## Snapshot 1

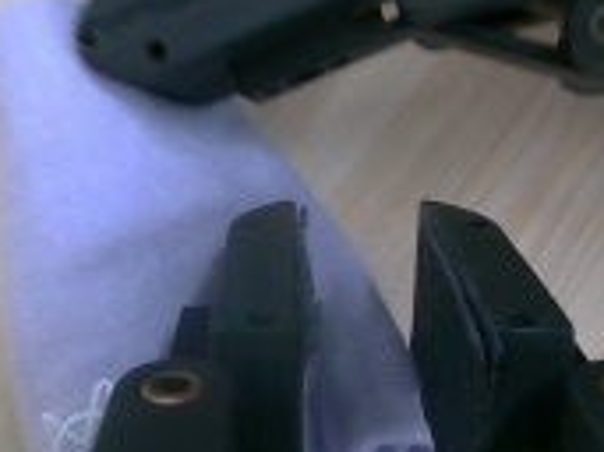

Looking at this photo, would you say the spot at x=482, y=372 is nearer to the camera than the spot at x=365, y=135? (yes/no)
yes

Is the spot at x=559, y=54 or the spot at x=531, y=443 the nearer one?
the spot at x=531, y=443

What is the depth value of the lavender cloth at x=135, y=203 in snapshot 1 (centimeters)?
9.0 centimeters

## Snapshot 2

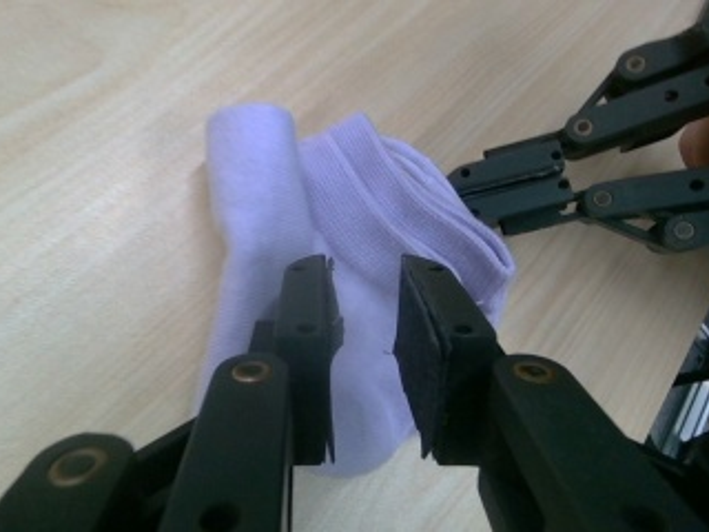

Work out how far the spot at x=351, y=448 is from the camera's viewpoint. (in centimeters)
13.3 centimeters

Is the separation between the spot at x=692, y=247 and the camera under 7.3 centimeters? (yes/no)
no

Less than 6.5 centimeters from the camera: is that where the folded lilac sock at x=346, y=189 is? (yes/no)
no

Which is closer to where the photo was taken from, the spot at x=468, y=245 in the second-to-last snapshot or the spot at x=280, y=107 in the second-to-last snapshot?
the spot at x=468, y=245 in the second-to-last snapshot

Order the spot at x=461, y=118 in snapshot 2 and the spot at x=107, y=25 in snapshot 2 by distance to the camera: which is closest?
the spot at x=107, y=25 in snapshot 2

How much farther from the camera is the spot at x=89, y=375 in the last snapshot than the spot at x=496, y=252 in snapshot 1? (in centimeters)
3.2 centimeters

